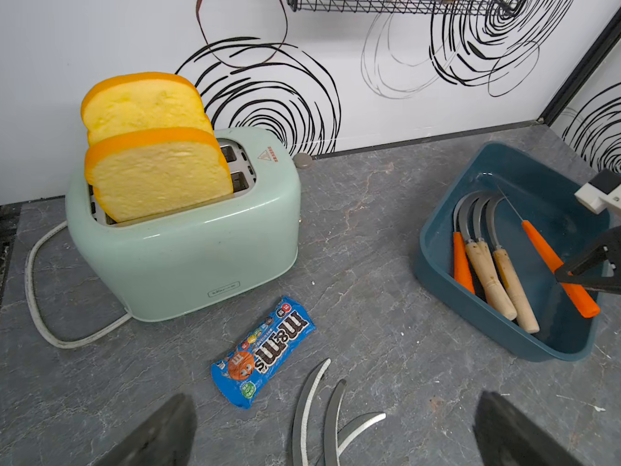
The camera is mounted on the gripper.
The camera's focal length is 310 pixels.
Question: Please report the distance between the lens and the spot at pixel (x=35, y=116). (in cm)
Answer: 44

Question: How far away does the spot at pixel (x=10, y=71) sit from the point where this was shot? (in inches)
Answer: 16

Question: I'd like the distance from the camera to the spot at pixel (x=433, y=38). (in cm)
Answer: 53

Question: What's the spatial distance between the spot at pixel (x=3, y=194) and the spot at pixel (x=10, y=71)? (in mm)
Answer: 189

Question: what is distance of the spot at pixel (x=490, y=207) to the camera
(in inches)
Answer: 21

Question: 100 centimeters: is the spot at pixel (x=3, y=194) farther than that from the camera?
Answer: no

